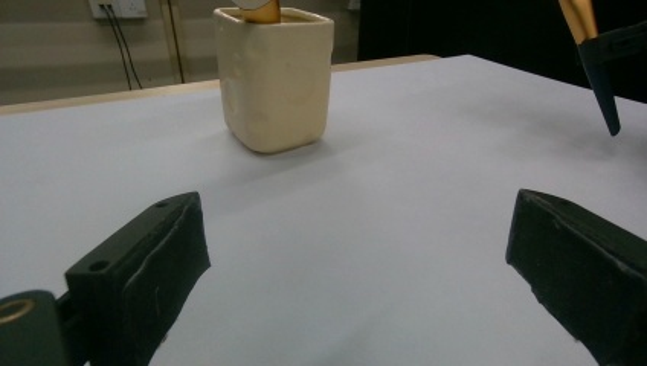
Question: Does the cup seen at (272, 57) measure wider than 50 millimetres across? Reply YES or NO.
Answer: YES

